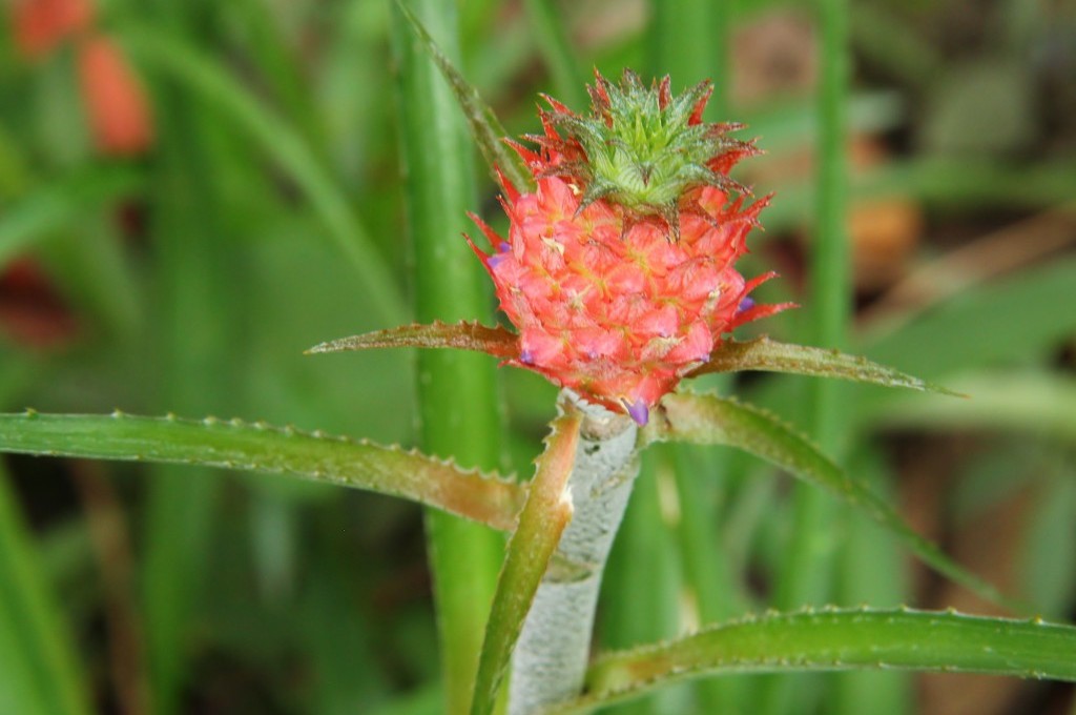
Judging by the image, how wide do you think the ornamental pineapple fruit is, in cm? 6.6 centimetres.
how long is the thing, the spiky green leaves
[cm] 4.7 centimetres.
